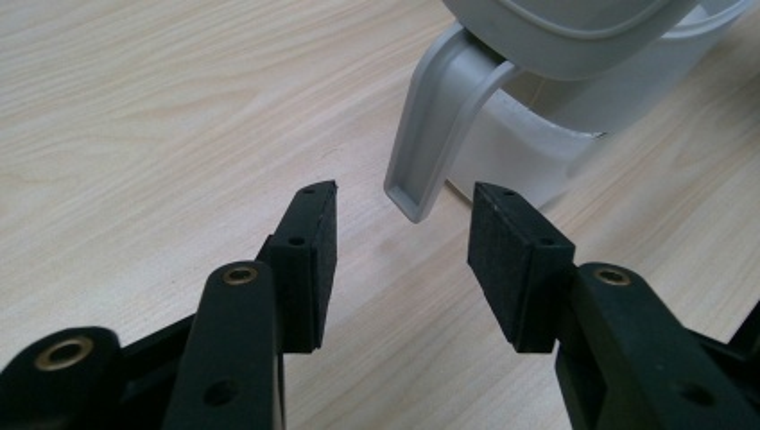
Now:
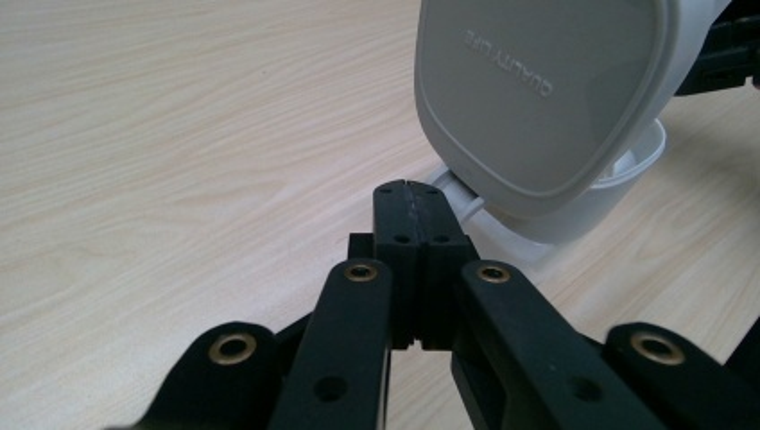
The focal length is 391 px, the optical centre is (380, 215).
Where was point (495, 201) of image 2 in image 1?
[531, 62]
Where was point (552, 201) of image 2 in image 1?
[626, 41]
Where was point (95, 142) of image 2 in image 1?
[19, 48]
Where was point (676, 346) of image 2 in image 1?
on the gripper
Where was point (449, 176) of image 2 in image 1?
[462, 40]
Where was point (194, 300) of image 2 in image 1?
[154, 229]
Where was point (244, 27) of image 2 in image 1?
out of view
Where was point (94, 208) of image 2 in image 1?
[23, 127]
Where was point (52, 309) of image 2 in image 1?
out of view
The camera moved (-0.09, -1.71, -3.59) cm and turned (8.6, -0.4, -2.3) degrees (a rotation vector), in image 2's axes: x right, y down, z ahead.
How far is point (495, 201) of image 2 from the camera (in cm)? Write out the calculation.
Same point in image 1: (531, 62)
Lens distortion: small
Corrected for the turn = (531, 62) rotated by (-8.6, 0.4, 2.3) degrees = (532, 132)
Shift in y = 132 − 201 = -69 px
Pixels from centre = 132 − 215 = -83 px
Depth = (focal length × move down − pixels from centre × move ahead) / shift = (391 × (-1.71) − (-83) × (-3.59)) / (-69) = (-668.61 − 297.97) / (-69) = -966.58 / (-69) = 14.0 cm
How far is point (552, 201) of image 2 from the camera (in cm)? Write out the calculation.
Same point in image 1: (626, 41)
Lens distortion: small
Corrected for the turn = (626, 41) rotated by (-8.6, 0.4, 2.3) degrees = (623, 116)
Shift in y = 116 − 201 = -85 px
Pixels from centre = 116 − 215 = -99 px
Depth = (focal length × move down − pixels from centre × move ahead) / shift = (391 × (-1.71) − (-99) × (-3.59)) / (-85) = (-668.61 − 355.41) / (-85) = -1024.02 / (-85) = 12.0 cm
